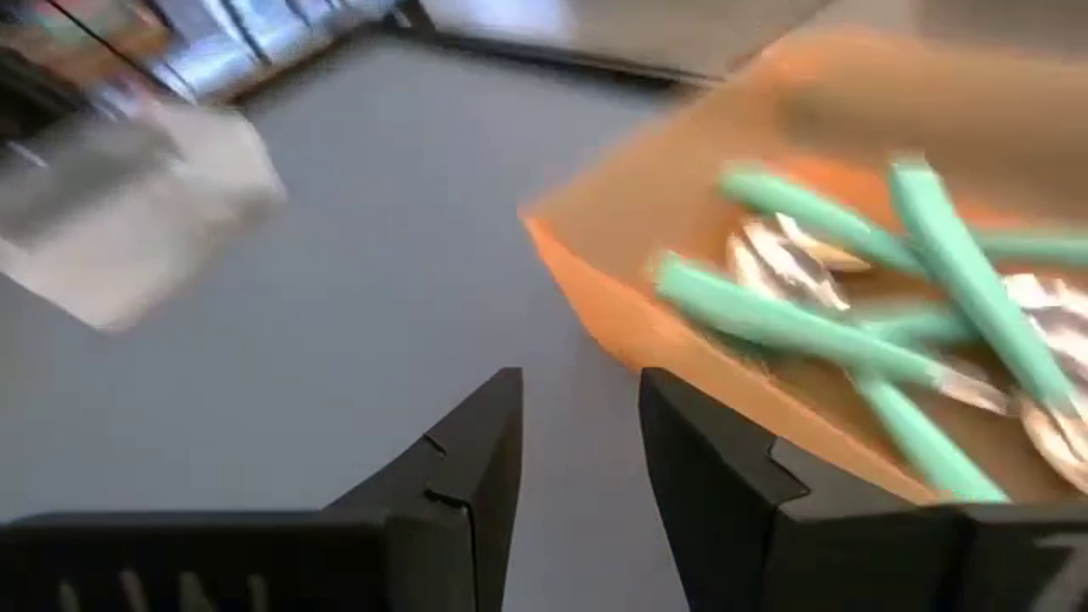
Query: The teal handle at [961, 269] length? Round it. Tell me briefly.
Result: around 4 inches
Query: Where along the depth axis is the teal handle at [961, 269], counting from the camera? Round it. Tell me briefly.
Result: Maybe 8 inches.
